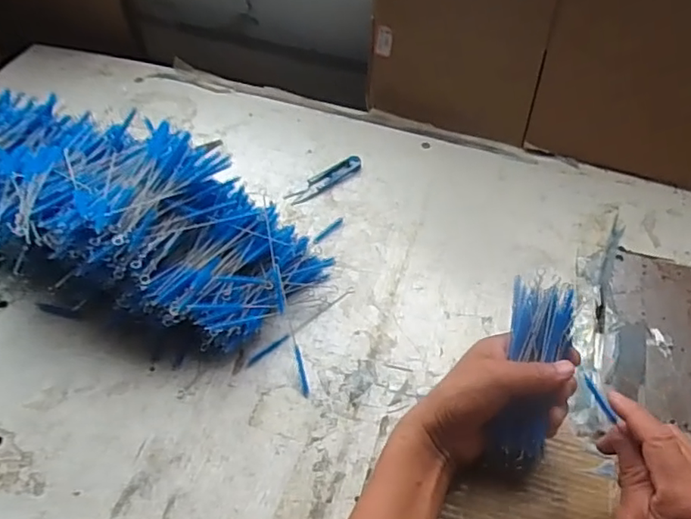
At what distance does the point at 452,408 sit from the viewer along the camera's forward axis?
1.309ft

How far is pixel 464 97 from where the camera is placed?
2.458 feet

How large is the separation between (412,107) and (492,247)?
0.857ft

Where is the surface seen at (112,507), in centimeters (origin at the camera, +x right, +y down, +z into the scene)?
(-17.5, 19.0, 43.7)

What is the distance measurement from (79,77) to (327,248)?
46.5 cm

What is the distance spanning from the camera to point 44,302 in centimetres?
56.8

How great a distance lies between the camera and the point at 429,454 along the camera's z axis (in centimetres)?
40.1

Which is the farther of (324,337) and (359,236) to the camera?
(359,236)

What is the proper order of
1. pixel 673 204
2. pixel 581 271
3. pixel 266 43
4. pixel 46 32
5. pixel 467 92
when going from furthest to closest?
pixel 46 32 → pixel 266 43 → pixel 467 92 → pixel 673 204 → pixel 581 271

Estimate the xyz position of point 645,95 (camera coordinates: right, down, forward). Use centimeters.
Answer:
(38.2, -20.7, 68.7)

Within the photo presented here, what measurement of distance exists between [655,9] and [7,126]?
2.355 ft

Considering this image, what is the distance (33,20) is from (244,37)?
62.3 cm

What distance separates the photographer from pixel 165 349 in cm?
52.2

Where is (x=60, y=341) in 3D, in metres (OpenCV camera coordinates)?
(-0.253, 0.077, 0.541)

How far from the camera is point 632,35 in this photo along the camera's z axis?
66.6 cm

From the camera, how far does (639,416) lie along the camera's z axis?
1.147 feet

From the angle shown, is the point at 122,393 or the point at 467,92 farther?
the point at 467,92

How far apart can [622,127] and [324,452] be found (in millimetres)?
561

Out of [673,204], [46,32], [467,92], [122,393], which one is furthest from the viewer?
[46,32]

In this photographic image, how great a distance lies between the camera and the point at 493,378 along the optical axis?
0.399 meters

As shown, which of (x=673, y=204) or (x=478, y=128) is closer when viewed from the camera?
(x=673, y=204)

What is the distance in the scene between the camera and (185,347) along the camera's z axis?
1.708ft

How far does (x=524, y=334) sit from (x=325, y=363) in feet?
0.612
